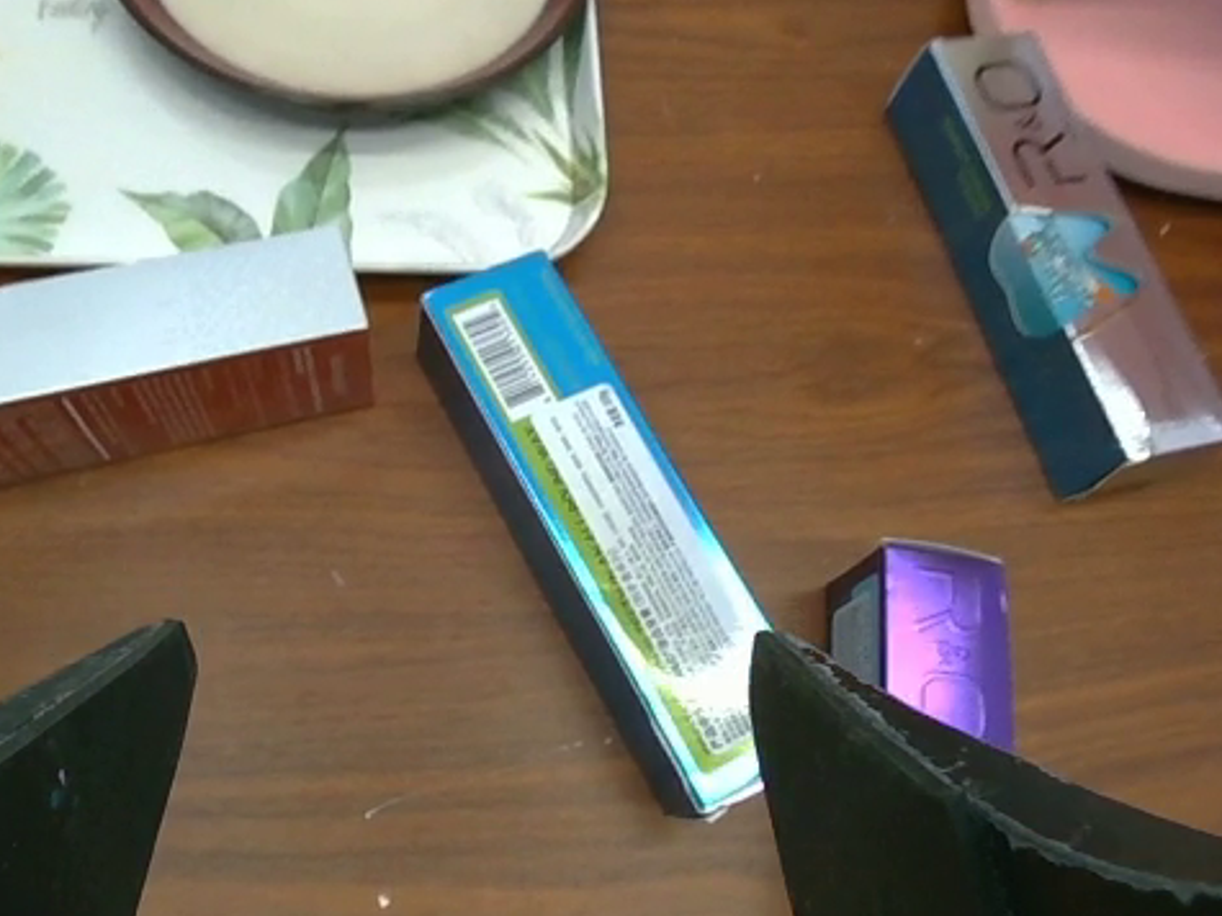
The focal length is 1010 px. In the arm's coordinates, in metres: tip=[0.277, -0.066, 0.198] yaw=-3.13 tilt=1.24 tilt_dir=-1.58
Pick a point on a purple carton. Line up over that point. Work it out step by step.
Purple carton: pixel (922, 613)
Where the gripper would land: (445, 790)
Gap right in the image ≈ 0.143 m
Gap up in the image ≈ 0.048 m
Image right, in the arm's axes = (cos(yaw), sin(yaw)) = (cos(-3.13), sin(-3.13)) = (-1.000, -0.012)
Image up, in the arm's axes = (-sin(yaw), cos(yaw)) = (0.012, -1.000)
Move = gap right * image right + gap up * image up = 0.143 * (-1.000, -0.012) + 0.048 * (0.012, -1.000) = (-0.142, -0.050) m
Target = tip + move = (0.277, -0.066) + (-0.142, -0.050) = (0.135, -0.116) m
Length of the move = sqrt((-0.142)^2 + (-0.050)^2) = 0.151 m
Lined up before the move (within 0.02 m)? 0.151 >= 0.02, so no
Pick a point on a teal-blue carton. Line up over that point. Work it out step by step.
Teal-blue carton: pixel (657, 613)
Where the gripper would land: (445, 790)
Gap right in the image ≈ 0.062 m
Gap up in the image ≈ 0.048 m
Image right, in the arm's axes = (cos(yaw), sin(yaw)) = (cos(-3.13), sin(-3.13)) = (-1.000, -0.012)
Image up, in the arm's axes = (-sin(yaw), cos(yaw)) = (0.012, -1.000)
Move = gap right * image right + gap up * image up = 0.062 * (-1.000, -0.012) + 0.048 * (0.012, -1.000) = (-0.061, -0.049) m
Target = tip + move = (0.277, -0.066) + (-0.061, -0.049) = (0.216, -0.115) m
Length of the move = sqrt((-0.061)^2 + (-0.049)^2) = 0.078 m
Lined up before the move (within 0.02 m)? 0.078 >= 0.02, so no
